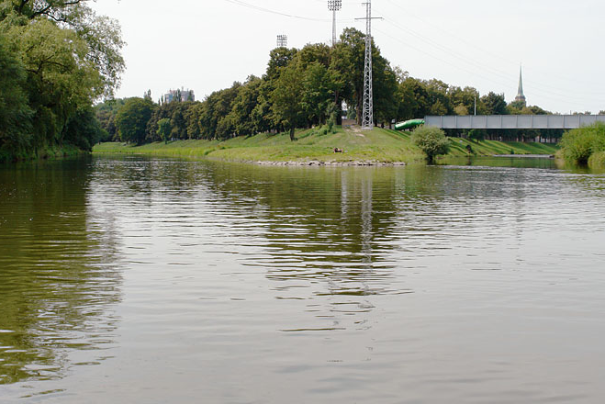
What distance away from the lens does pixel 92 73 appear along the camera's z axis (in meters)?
64.3

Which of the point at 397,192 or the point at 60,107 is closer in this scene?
the point at 397,192

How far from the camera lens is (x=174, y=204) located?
2893 centimetres

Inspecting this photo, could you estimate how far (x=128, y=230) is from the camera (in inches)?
792

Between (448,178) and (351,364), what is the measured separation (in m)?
47.3

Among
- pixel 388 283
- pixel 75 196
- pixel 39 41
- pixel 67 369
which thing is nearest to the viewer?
pixel 67 369

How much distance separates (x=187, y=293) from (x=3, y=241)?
25.9 ft

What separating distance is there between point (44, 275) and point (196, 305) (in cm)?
398

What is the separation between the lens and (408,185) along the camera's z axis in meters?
45.2

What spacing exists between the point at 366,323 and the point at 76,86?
59.3 metres

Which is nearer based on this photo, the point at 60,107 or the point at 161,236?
the point at 161,236

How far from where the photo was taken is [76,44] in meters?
62.4

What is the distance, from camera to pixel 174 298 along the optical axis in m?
11.2

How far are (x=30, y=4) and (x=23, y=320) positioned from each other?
6650 centimetres

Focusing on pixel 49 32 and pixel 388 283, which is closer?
pixel 388 283

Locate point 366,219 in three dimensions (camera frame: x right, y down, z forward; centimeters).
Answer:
(231, 64, 2366)

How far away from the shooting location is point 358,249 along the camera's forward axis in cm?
1690

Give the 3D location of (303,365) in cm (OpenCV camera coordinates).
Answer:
(1, 193, 784)

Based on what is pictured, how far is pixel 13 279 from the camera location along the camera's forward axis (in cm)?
1255

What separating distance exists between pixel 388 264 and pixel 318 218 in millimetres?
9418

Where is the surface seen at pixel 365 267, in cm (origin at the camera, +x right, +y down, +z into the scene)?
(138, 142, 1436)

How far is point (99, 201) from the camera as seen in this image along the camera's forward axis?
29.4m

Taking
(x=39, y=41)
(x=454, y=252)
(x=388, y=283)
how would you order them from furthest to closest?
(x=39, y=41) > (x=454, y=252) > (x=388, y=283)
